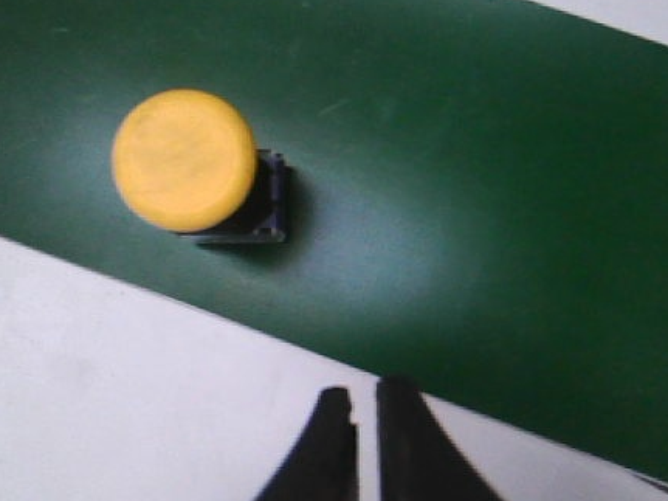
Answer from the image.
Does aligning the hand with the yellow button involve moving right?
no
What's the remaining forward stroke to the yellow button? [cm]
8.3 cm
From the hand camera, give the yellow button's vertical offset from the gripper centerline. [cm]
up: 2.6 cm
